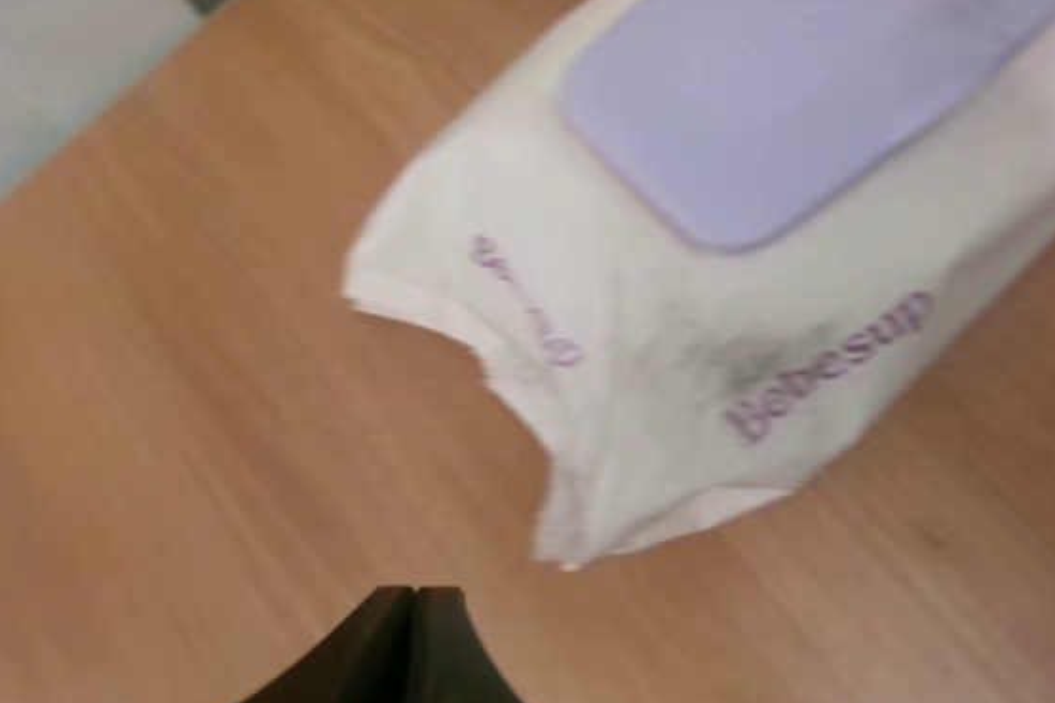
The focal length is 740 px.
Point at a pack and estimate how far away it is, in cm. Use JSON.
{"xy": [711, 342], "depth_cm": 16.0}
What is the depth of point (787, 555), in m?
0.207
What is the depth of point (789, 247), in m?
0.155
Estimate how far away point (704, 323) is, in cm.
15.9
